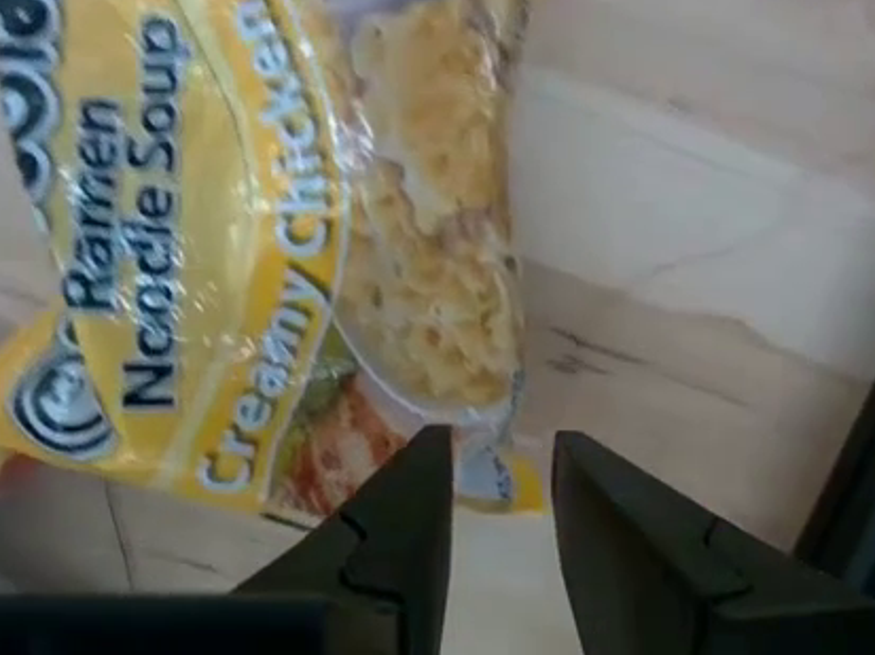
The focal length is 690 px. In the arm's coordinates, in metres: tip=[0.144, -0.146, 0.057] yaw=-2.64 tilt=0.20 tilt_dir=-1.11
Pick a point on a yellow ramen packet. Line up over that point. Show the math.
Yellow ramen packet: pixel (255, 96)
Where the gripper would land: (492, 411)
Gap right in the picture ≈ -0.044 m
Gap up in the picture ≈ 0.059 m
Picture right, in the arm's axes = (cos(yaw), sin(yaw)) = (cos(-2.64), sin(-2.64)) = (-0.877, -0.481)
Picture up, in the arm's axes = (-sin(yaw), cos(yaw)) = (0.481, -0.877)
Move = gap right × picture right + gap up × picture up = -0.044 × (-0.877, -0.481) + 0.059 × (0.481, -0.877) = (0.067, -0.031) m
Goal = tip + move = (0.144, -0.146) + (0.067, -0.031) = (0.211, -0.177) m
Length of the move = √(0.067² + (-0.031)²) = 0.074 m
Already lined up (within 0.02 m)? 0.074 ≥ 0.02, so no
